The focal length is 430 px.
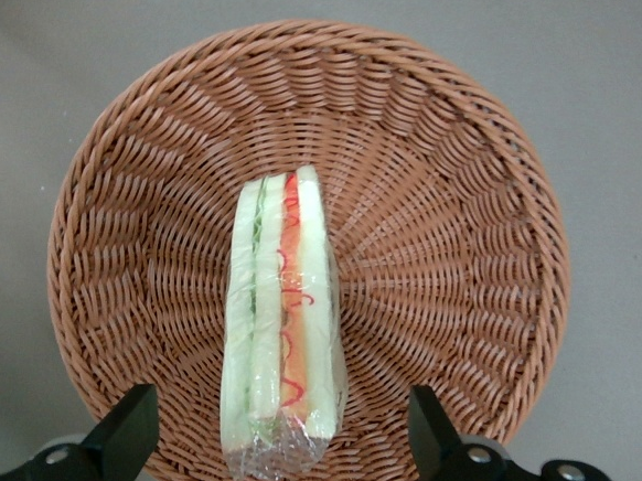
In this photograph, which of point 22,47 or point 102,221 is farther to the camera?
point 22,47

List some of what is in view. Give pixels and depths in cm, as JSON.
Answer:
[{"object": "basket", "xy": [491, 204], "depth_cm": 25.4}]

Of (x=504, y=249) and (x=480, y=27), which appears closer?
(x=504, y=249)

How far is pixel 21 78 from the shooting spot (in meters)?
0.286

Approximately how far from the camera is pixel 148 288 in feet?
0.940

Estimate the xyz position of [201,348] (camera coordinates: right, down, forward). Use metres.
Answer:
(-0.082, 0.074, 0.289)

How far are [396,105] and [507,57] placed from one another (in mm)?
89

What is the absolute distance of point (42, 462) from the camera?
99 mm

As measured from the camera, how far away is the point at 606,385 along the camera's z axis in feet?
0.985

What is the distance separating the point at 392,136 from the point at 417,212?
0.167 feet

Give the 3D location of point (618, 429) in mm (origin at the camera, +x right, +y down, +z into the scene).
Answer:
(215, 137, 304)

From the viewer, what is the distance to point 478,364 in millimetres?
268

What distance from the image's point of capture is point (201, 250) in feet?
0.928

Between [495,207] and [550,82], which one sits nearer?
[495,207]

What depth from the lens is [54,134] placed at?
29.0 cm

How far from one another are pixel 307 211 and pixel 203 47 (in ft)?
0.332

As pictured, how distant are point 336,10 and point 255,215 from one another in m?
0.148

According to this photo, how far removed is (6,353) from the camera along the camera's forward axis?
1.014 ft
